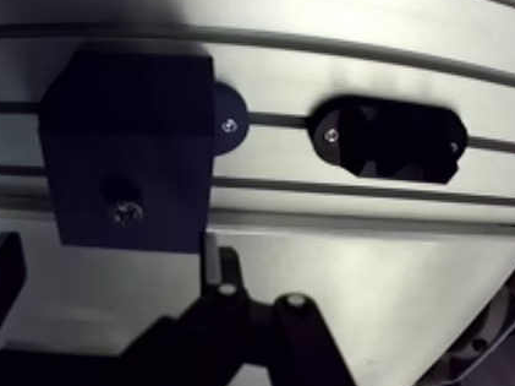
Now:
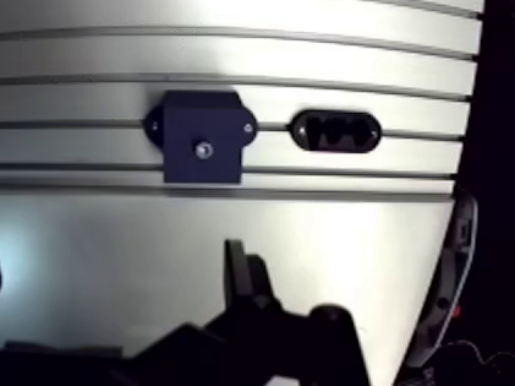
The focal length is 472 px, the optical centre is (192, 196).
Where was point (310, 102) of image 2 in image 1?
[351, 83]
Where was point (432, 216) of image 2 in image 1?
[499, 255]
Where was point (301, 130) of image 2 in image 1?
[330, 132]
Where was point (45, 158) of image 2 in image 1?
out of view
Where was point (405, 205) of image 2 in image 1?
[468, 241]
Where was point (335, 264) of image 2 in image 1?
[350, 304]
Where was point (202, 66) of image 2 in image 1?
[146, 6]
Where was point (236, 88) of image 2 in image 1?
[211, 51]
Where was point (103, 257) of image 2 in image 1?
hidden
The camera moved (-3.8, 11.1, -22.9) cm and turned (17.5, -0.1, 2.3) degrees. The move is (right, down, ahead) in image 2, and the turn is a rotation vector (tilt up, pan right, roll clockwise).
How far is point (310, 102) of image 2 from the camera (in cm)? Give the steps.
Same point in image 1: (351, 83)
Lens distortion: too large to triangulate
Estimated depth ≈ 48.4 cm
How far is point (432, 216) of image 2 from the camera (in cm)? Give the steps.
Same point in image 1: (499, 255)
Lens distortion: too large to triangulate
Estimated depth ≈ 52.9 cm
